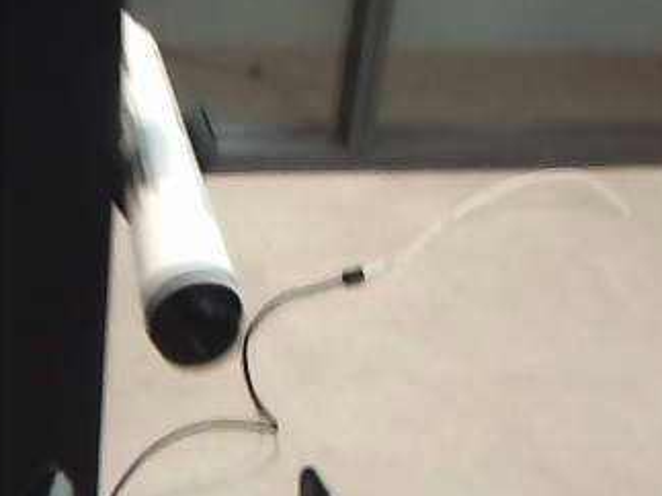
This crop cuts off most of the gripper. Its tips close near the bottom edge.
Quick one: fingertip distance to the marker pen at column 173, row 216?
6.8 centimetres

